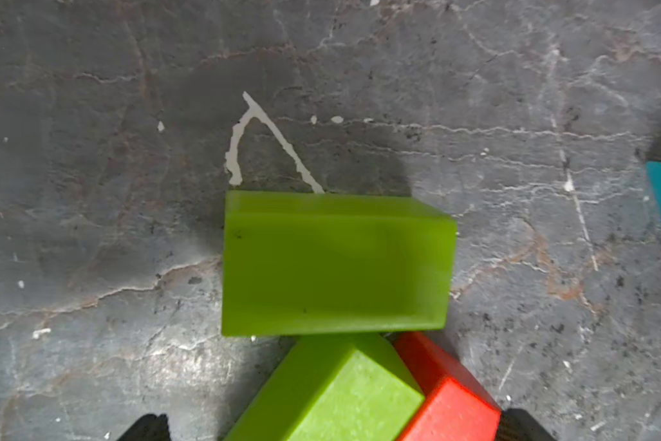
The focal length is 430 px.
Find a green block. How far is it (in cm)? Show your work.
Position in the image: (331, 264)
Edges: (224, 262), (452, 270)
Size in pixels = sqrt((452 - 224)^2 + (270 - 262)^2) = 228 px
Real size: about 5.9 cm
Depth = focal length * real size / size in pixels = 430 * 5.9 / 228 = 11.1 cm
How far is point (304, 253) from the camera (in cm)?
10.5
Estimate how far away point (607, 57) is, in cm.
14.9
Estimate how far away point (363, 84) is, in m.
0.13
